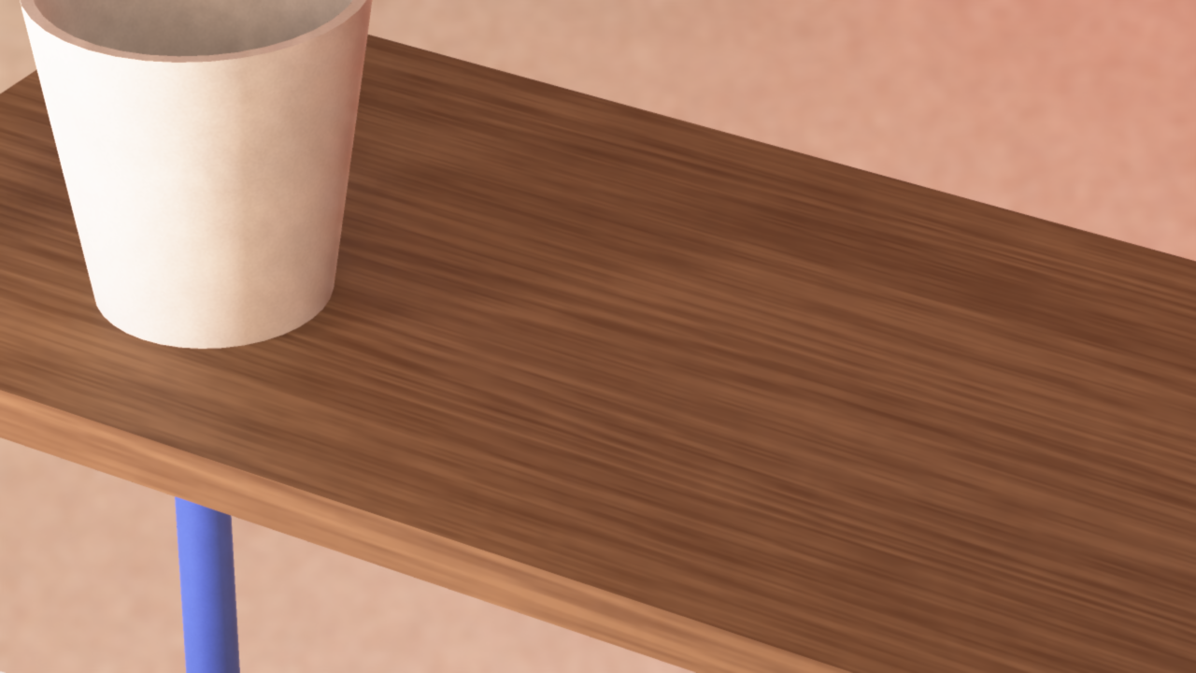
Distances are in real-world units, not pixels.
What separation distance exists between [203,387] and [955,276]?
0.597ft

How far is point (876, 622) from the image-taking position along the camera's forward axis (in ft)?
2.957

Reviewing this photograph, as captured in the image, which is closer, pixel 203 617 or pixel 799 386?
pixel 799 386

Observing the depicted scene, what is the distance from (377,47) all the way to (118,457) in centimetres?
19.3

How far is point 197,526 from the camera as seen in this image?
1.242m

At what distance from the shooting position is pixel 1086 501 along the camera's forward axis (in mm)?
940

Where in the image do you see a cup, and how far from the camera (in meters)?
(205, 155), 0.961 meters

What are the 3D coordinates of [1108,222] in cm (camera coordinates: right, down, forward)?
(34.6, -7.7, 291.7)

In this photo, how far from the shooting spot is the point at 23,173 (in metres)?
1.069

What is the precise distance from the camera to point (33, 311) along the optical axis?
3.317 feet

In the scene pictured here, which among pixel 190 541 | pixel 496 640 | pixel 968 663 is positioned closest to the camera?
pixel 968 663

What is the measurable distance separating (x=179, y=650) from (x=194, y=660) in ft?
4.045

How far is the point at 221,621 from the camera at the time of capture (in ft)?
4.136

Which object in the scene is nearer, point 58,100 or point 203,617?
point 58,100

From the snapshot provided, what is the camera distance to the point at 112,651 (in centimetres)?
249.0

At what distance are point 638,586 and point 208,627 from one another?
1.214ft

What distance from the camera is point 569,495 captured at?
94.3 centimetres

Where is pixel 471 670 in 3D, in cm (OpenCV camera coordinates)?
(-7.3, 19.2, 247.3)
